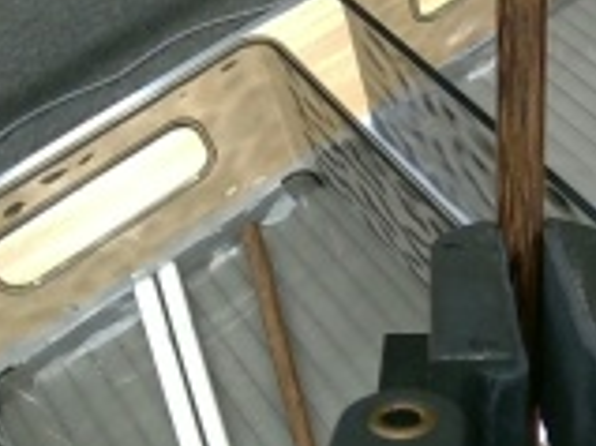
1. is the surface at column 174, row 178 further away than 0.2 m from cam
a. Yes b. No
a.
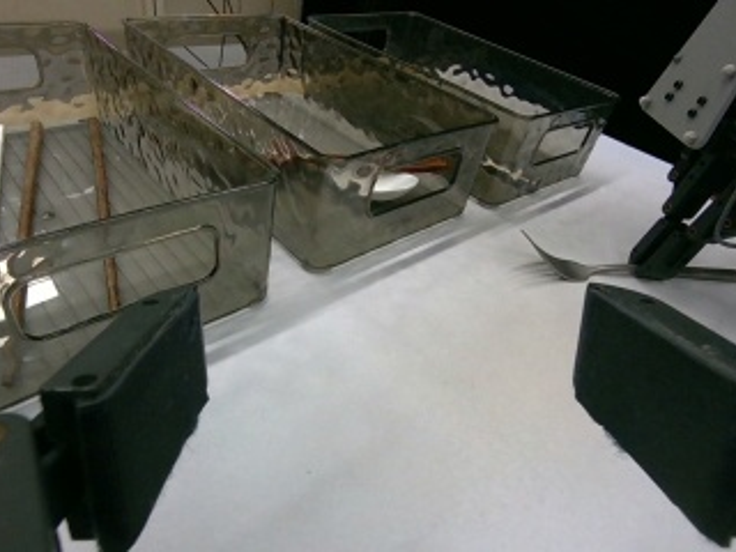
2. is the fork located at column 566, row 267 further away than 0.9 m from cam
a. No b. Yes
a.
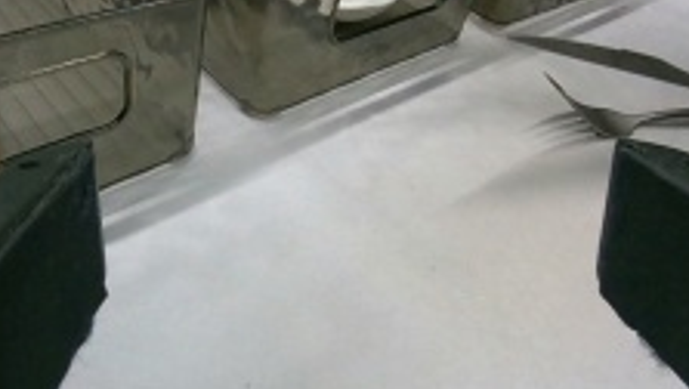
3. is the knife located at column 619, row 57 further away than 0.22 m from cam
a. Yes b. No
a.
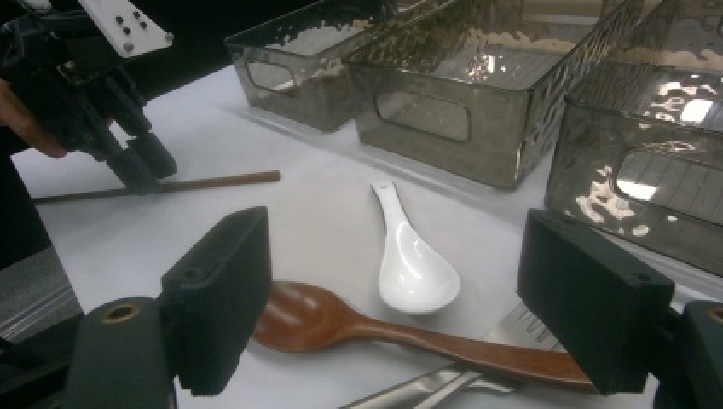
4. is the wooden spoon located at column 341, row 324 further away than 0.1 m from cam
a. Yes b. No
a.
